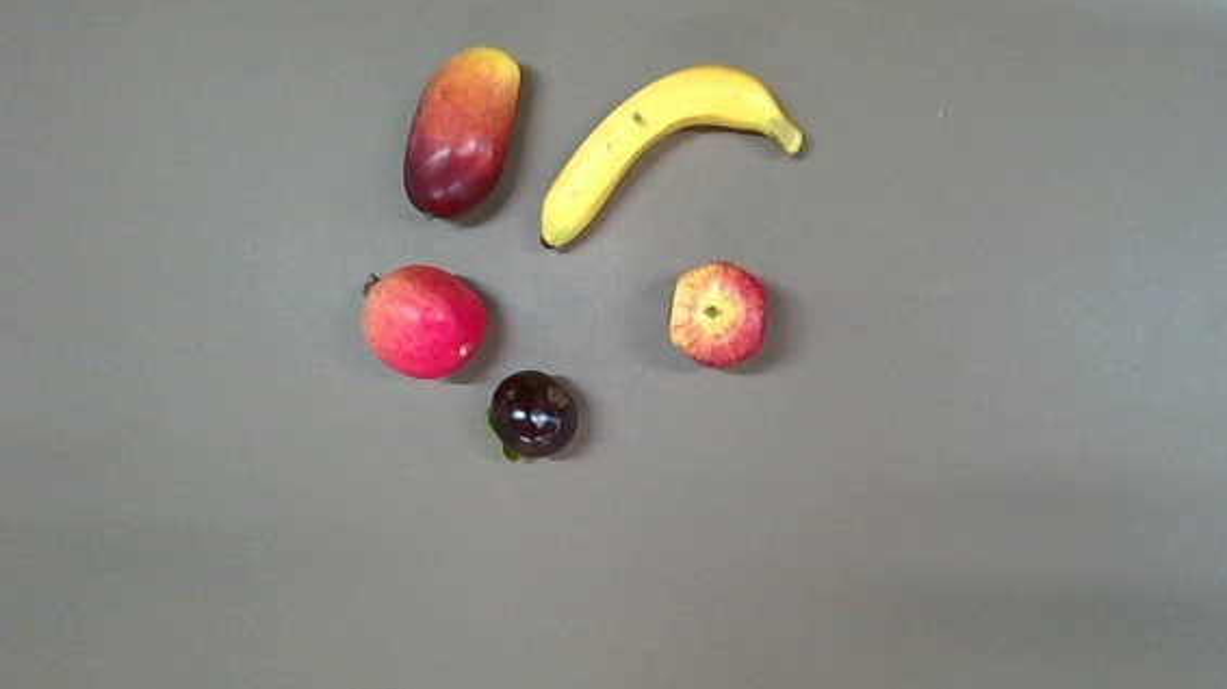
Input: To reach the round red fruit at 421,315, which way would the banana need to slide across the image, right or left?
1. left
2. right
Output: 1
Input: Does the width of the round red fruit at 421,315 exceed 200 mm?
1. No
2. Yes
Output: 1
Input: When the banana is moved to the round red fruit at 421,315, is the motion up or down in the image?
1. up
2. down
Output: 2
